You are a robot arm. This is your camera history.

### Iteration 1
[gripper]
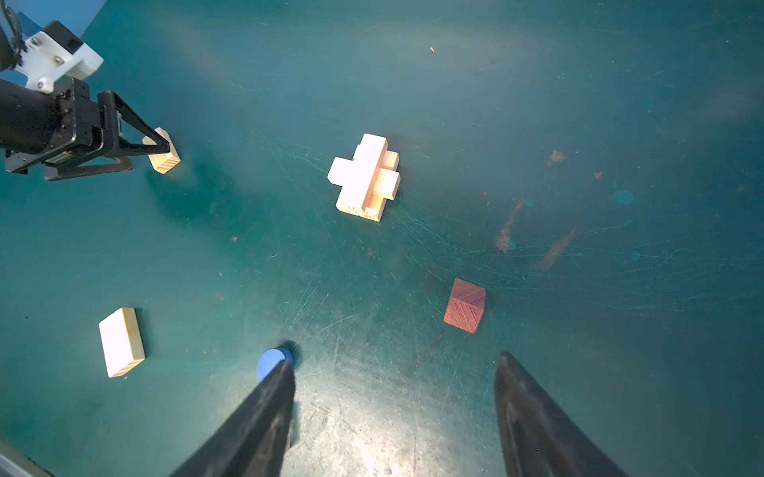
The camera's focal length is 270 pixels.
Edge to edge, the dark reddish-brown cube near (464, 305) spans 3.0 cm.
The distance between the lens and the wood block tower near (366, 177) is 26.4 cm.

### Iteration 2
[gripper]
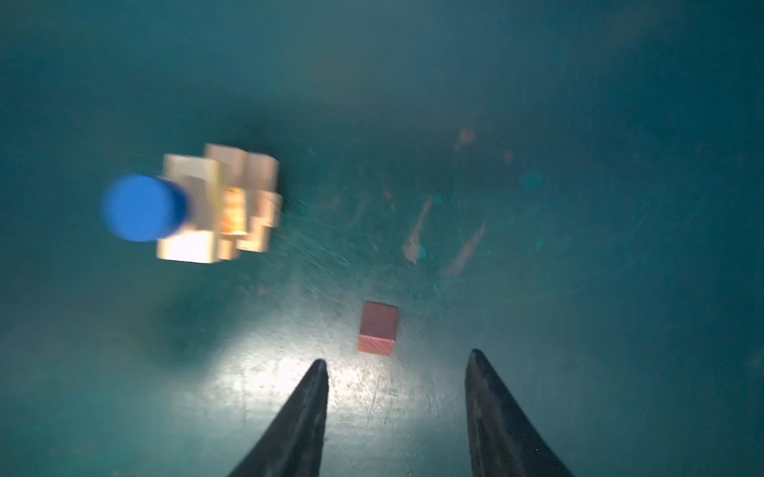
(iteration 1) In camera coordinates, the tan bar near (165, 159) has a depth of 35.3 cm.
